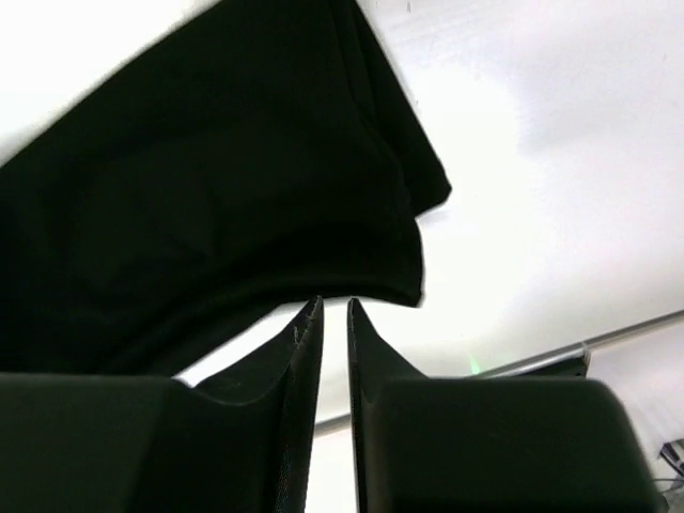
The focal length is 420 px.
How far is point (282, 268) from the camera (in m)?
0.277
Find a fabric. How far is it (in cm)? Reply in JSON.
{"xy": [250, 171], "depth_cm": 23.9}
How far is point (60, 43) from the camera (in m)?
0.189
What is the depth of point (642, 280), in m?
0.365
